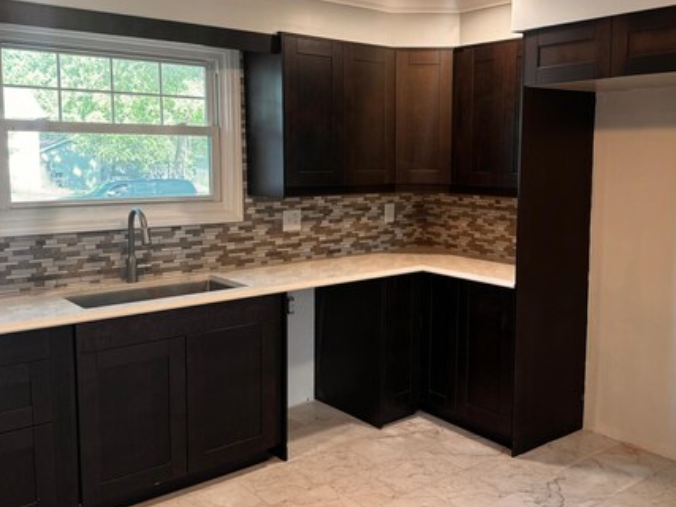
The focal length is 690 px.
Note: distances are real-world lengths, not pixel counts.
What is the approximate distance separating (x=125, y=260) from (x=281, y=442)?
1.15m

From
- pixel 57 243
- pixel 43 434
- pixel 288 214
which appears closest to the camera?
pixel 43 434

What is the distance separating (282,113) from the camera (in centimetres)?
345

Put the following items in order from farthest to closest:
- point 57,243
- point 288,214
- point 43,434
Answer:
point 288,214, point 57,243, point 43,434

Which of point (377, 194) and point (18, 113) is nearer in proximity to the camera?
point (18, 113)

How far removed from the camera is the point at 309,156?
3557 mm

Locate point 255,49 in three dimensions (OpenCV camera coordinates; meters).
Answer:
(-0.41, -1.02, 3.44)

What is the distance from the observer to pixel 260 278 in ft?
11.3

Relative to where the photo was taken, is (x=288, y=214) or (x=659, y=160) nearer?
(x=659, y=160)

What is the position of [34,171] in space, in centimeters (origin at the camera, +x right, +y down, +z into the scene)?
(-137, -37, 318)

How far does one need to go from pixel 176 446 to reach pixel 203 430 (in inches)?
5.1

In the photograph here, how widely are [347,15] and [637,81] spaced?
1567 millimetres

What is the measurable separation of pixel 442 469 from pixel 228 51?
2.37 m

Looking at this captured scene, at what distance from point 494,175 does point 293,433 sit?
1736 mm

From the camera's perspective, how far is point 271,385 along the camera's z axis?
3.27m

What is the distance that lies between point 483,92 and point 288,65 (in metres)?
1.03

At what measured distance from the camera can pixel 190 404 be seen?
119 inches

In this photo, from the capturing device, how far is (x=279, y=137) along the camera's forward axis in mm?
3473

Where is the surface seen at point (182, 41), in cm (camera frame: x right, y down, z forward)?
(-73, -100, 326)

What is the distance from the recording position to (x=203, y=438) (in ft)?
10.1

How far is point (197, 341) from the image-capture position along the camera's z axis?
3014 millimetres

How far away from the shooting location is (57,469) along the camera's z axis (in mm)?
2729

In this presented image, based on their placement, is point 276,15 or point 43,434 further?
point 276,15
